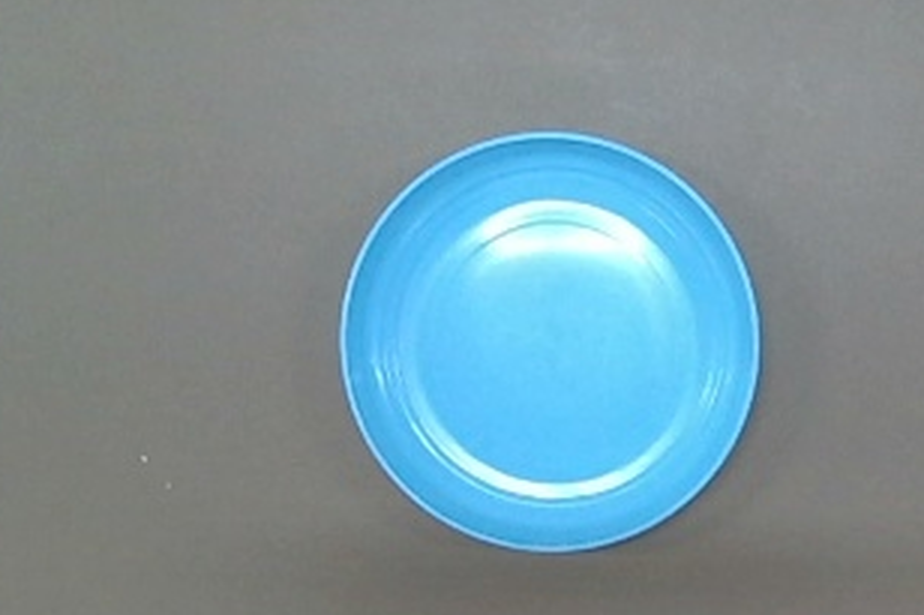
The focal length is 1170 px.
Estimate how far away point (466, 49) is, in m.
0.56
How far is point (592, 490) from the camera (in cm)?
56.5
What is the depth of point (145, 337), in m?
0.58
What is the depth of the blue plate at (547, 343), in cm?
55.4
